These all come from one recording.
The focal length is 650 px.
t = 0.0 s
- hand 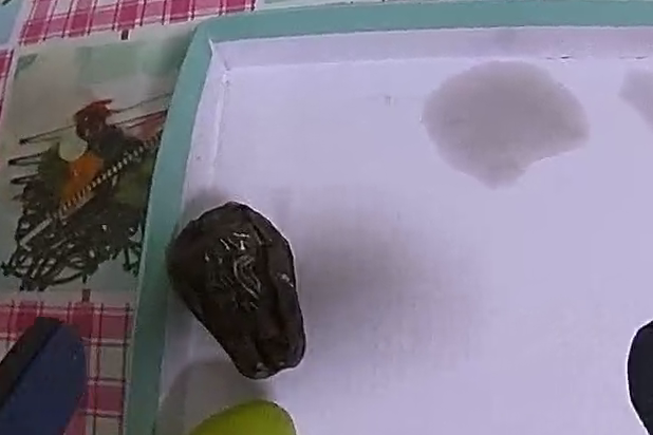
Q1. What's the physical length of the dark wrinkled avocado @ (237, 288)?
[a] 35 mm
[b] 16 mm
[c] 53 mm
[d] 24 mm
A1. c

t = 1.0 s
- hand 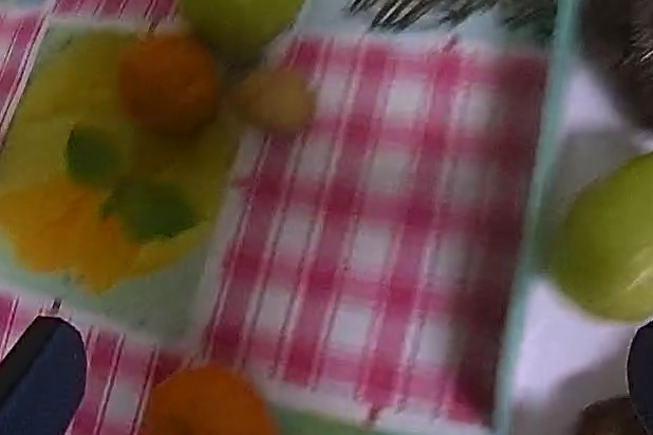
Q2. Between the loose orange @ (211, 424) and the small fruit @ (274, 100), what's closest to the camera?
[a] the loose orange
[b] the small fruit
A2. a

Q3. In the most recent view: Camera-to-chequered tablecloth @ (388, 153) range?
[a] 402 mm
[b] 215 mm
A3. b

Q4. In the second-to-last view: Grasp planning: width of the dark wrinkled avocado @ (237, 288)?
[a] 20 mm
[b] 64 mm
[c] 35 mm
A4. c

